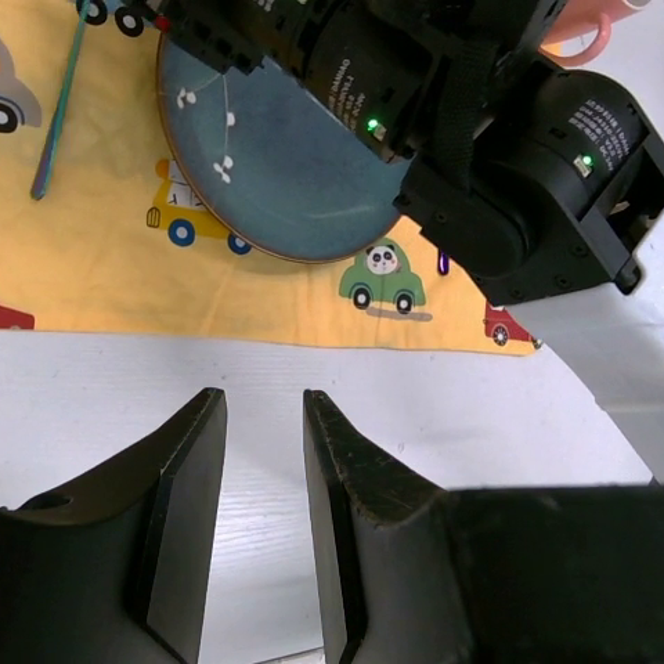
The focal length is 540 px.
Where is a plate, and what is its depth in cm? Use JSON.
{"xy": [278, 180], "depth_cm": 38.2}
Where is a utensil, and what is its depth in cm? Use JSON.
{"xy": [61, 105], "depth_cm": 31.9}
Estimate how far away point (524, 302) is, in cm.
22.2
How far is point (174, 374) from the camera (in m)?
0.362
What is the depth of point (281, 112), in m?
0.384
